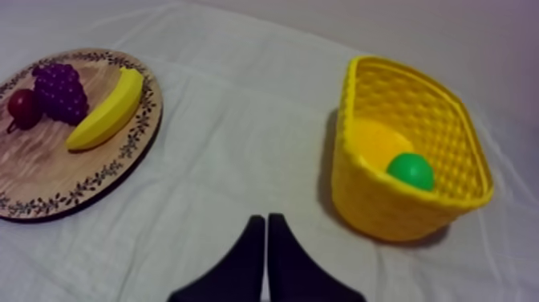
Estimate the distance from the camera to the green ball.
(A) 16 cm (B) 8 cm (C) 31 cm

C

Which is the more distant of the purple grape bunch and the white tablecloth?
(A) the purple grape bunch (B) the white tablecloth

B

